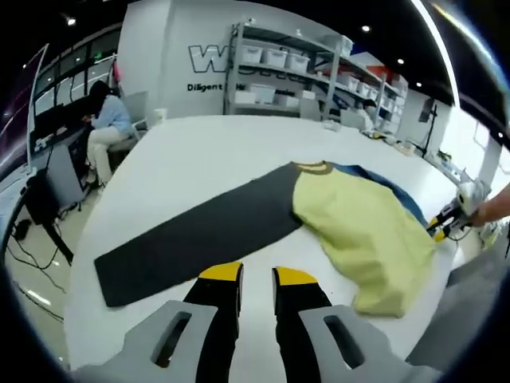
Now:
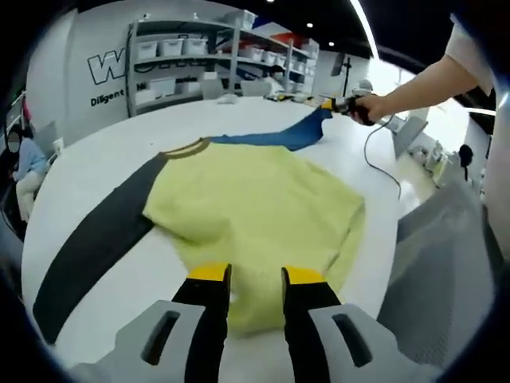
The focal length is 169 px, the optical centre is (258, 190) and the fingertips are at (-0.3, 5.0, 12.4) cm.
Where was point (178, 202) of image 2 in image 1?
[328, 211]
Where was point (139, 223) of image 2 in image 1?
[289, 218]
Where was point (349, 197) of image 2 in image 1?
[427, 242]
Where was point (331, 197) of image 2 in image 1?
[416, 239]
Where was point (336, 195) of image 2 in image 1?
[419, 238]
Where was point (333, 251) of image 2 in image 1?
[413, 277]
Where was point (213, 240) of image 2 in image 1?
[353, 248]
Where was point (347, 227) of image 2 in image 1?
[422, 262]
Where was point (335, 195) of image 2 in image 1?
[418, 238]
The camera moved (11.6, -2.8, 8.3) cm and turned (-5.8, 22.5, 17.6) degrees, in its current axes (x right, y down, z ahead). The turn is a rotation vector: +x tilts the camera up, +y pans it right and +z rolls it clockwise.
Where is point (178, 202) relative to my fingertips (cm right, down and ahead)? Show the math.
In image 1: (328, 211)
Lens distortion: too large to triangulate
Depth ~ 21.9 cm
Right of the camera ~ -11.3 cm
Down from the camera ~ 1.6 cm
From the fingertips = (right, down, depth) - fingertips = (-11.3, 1.6, 21.9) - (-0.3, 5.0, 12.4) = (-11.0, -3.4, 9.5) cm
Between the fingers? no
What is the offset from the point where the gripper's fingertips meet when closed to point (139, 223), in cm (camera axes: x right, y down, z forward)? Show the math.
In image 1: (289, 218)
Lens distortion: too large to triangulate
Depth ~ 18.8 cm
Right of the camera ~ -16.5 cm
Down from the camera ~ 4.5 cm
From the fingertips = (right, down, depth) - fingertips = (-16.5, 4.5, 18.8) - (-0.3, 5.0, 12.4) = (-16.2, -0.5, 6.4) cm
Between the fingers? no
